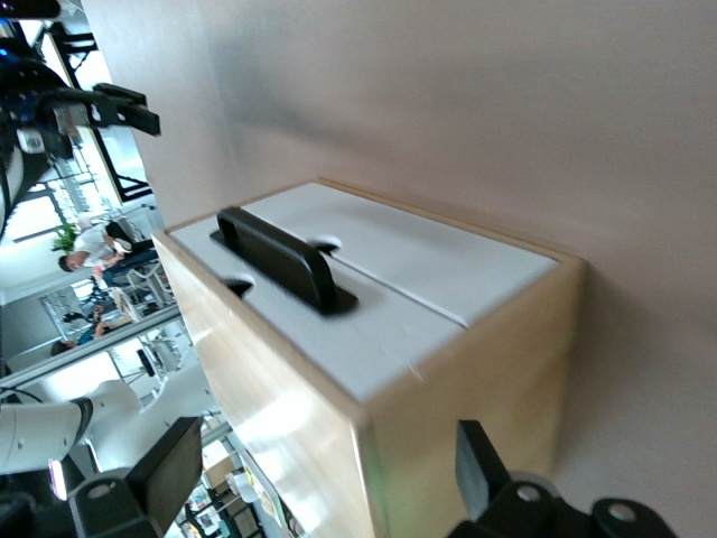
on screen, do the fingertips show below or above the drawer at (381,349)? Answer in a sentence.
In the image, the fingertips are below the drawer at (381,349).
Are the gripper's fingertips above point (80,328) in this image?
No.
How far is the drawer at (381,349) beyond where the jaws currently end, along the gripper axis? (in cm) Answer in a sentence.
Measured along the approach axis, the fingertips are short of the drawer at (381,349) by 8.0 cm.
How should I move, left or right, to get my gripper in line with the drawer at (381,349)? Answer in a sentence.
With respect to the fingers, the drawer at (381,349) is located on the right.
